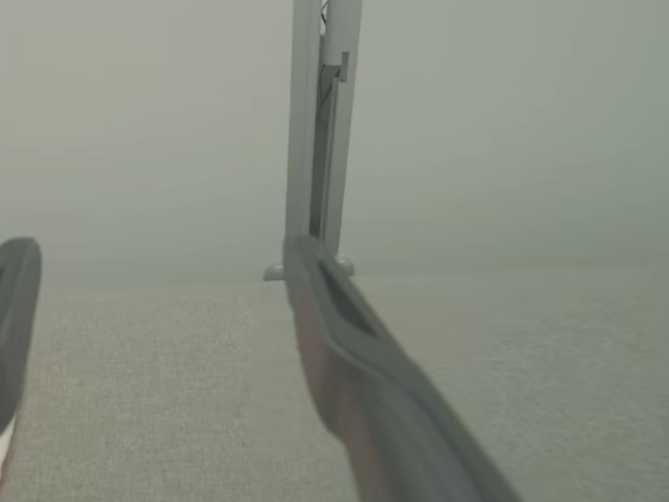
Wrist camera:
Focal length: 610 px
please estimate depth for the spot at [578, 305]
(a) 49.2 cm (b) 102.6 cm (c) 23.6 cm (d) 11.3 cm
a
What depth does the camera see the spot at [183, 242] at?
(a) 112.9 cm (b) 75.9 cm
b
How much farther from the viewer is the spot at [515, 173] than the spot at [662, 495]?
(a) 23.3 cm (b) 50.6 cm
b
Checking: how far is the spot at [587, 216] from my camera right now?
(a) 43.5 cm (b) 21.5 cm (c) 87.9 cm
c
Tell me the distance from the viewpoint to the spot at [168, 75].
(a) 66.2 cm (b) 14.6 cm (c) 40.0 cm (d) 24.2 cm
a
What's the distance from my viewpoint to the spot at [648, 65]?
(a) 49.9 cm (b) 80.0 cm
b
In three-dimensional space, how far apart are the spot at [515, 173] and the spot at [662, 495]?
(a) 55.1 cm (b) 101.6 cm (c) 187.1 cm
a
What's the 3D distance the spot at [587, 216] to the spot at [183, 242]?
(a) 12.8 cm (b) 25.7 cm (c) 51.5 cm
c
